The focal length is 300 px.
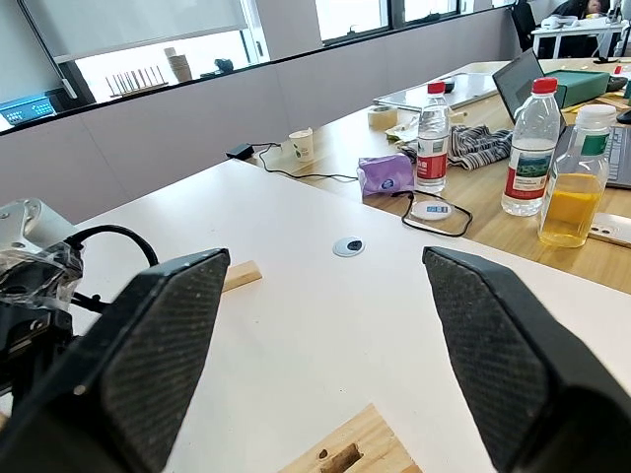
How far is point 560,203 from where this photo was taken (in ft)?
1.416

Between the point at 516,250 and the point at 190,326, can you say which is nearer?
the point at 190,326

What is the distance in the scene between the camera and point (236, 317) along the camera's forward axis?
45.5cm

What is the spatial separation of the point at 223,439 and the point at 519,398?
0.342m

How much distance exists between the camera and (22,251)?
0.209m

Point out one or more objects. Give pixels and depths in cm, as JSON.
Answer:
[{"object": "small round disc", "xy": [347, 246], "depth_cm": 54.8}]

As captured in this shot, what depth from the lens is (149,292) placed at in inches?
2.62

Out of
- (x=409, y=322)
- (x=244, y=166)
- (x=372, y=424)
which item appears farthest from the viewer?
(x=244, y=166)

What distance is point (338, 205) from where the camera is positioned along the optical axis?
678 mm

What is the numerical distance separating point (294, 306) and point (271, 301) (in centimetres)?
4.2

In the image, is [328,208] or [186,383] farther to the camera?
[328,208]

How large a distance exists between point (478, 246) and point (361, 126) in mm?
855

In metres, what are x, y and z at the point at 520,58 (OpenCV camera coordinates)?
(0.465, -0.439, 0.708)

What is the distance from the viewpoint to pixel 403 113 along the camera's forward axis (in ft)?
4.042

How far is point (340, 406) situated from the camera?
31.9cm

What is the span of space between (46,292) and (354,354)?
0.299m

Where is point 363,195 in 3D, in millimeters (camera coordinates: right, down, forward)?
(92, -113, 701)

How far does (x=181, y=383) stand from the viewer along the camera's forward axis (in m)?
0.072
